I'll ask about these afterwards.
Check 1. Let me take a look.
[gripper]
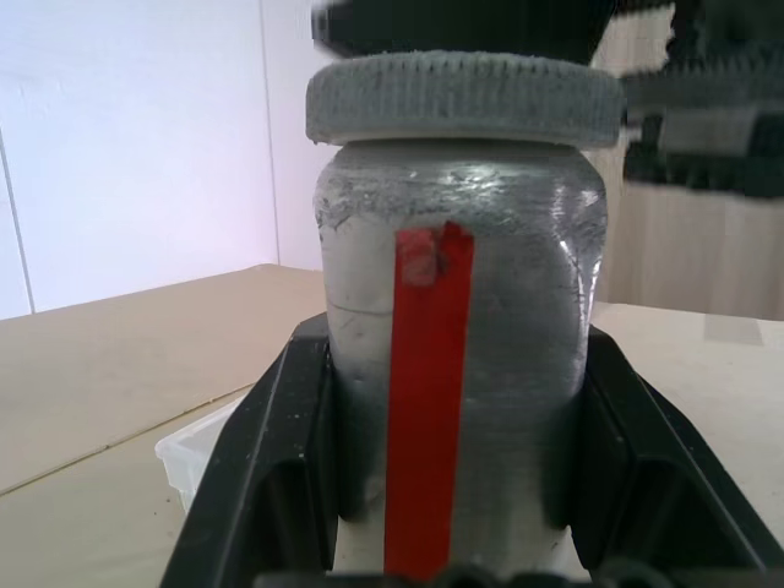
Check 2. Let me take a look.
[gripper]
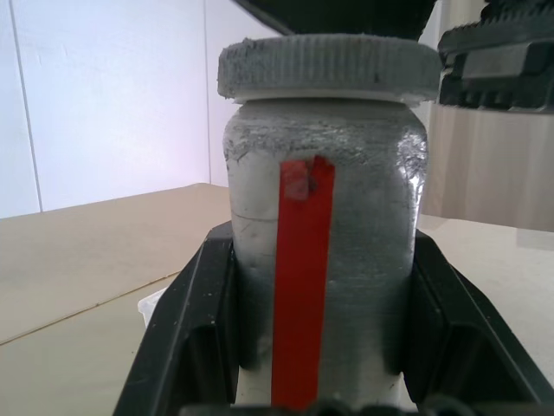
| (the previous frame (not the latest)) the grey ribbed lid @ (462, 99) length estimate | 0.042 m |
